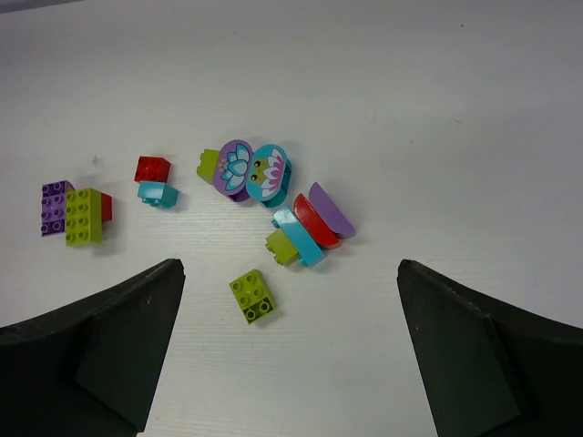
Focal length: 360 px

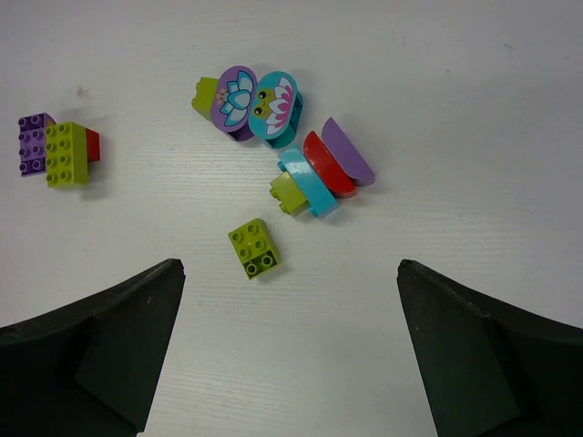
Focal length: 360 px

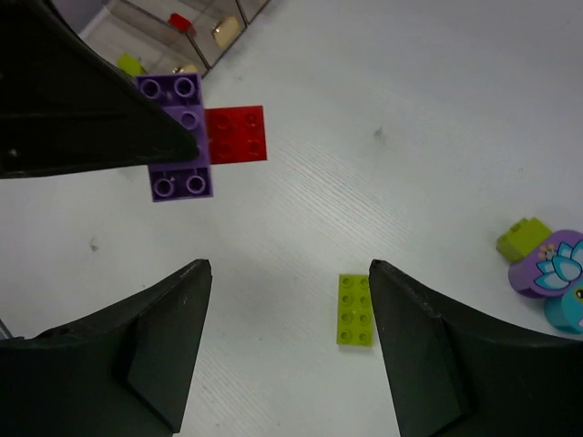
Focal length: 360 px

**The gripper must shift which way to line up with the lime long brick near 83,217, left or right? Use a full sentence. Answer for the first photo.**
Horizontally, the lime long brick near 83,217 is offset from the gripper to the left.

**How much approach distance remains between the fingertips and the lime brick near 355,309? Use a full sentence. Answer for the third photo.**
Measured along the approach axis, the fingertips are short of the lime brick near 355,309 by 0.069 m.

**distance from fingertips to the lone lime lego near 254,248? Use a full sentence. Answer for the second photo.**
Distance from the claw tips to the lone lime lego near 254,248 is estimated at 0.174 m.

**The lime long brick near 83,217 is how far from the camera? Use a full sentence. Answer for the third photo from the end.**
The lime long brick near 83,217 is at a depth of 0.394 m.

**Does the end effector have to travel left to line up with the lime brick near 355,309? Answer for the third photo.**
nope

